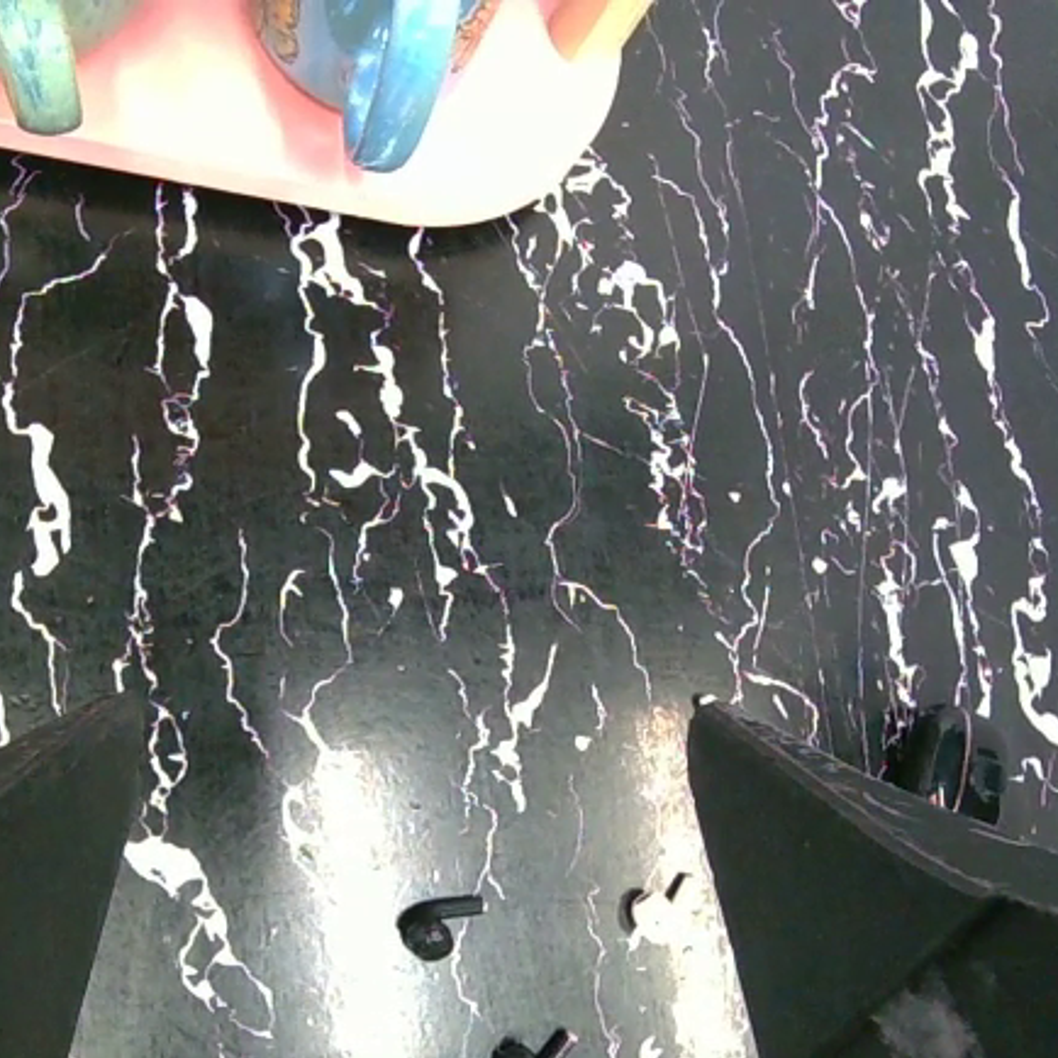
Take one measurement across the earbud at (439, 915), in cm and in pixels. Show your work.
True size ≈ 2.3 cm
Edge pixels: (411, 949), (456, 897)
Size in the image = sqrt((456 - 411)^2 + (949 - 897)^2) = 69 px
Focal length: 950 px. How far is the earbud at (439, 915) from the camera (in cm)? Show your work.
Distance = focal length * true size / size in the image = 950 * 2.3 / 69 = 31.7 cm
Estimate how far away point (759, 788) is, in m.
0.12
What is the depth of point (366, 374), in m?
0.36
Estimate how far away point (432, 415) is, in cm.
36.7
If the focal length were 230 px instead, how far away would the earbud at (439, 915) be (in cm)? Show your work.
Distance = focal length * true size / size in the image = 230 * 2.3 / 69 = 7.7 cm
